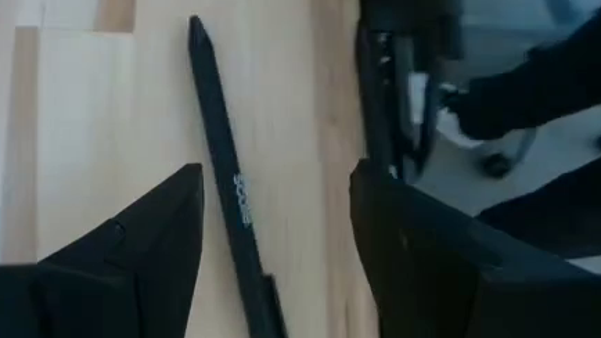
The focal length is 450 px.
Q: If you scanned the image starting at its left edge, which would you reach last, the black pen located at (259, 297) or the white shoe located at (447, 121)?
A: The white shoe
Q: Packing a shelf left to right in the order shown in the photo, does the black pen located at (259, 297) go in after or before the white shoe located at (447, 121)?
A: Before
